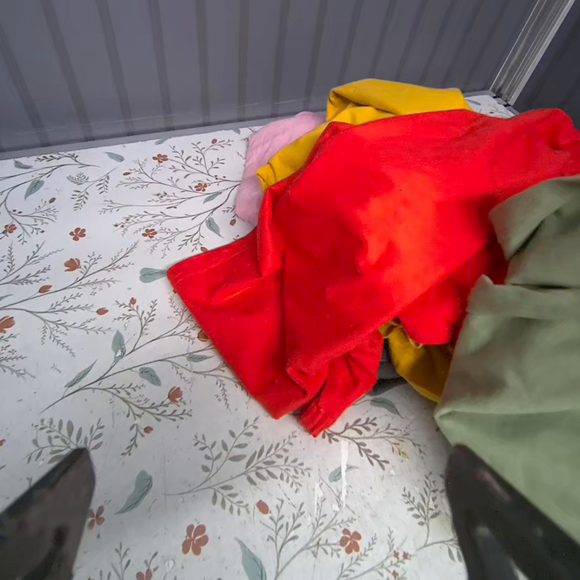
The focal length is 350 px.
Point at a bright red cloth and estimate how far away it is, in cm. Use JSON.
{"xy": [371, 246], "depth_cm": 25.4}
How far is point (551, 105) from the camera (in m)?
0.647
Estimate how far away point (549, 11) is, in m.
0.603
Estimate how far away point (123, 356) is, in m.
0.303
